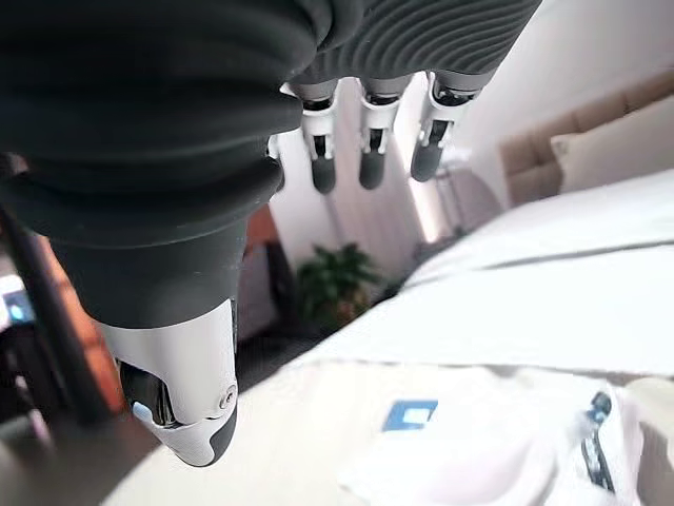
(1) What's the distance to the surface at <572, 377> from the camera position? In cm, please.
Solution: 30.6 centimeters
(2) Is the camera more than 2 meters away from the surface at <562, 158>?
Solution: no
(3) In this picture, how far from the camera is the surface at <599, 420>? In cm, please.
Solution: 24.1 centimeters
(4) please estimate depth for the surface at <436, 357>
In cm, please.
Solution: 45.9 centimeters
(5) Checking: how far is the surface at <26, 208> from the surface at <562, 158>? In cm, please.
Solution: 177.9 centimeters
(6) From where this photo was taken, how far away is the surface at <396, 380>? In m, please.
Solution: 0.445 meters
